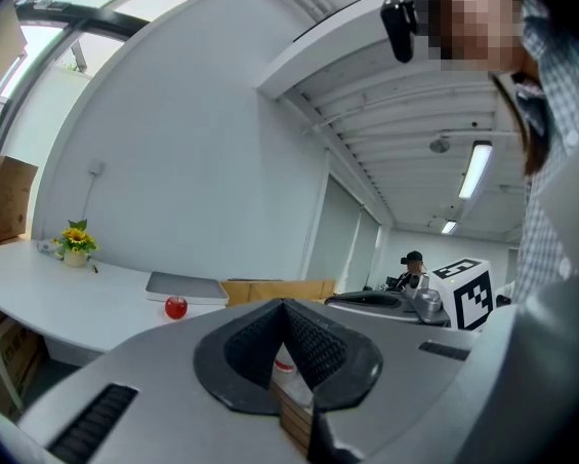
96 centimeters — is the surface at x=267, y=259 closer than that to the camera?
No
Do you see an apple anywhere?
Yes
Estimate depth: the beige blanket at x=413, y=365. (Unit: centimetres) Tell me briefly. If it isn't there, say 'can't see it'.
can't see it
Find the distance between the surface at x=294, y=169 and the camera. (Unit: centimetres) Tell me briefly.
The depth of the surface at x=294, y=169 is 150 centimeters.
